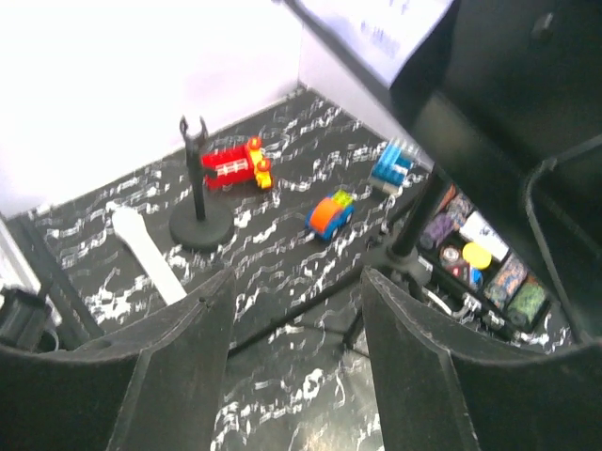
Query: How far apart are point (166, 207) and point (109, 182) in real space, point to point, in inches?
Result: ~5.2 inches
Query: Straight-line distance, point (437, 394) to point (403, 36), in inches?
Result: ~7.5 inches
Query: Looking at this photo, what's the depth of point (38, 266), in inches?
Result: ~23.5 inches
Query: What's the distance from my viewpoint to point (258, 369), in inches?
Result: ~21.0 inches
Query: I want to know how far point (38, 266) is from point (126, 247). Report lengths in inches.
Result: ~5.4 inches
Query: Depth of point (126, 247) from the viewer, in inches?
Result: ~24.9 inches
Query: Measure how much further back point (166, 207) is relative to point (403, 36). Report lengths in inches.
Result: ~19.6 inches
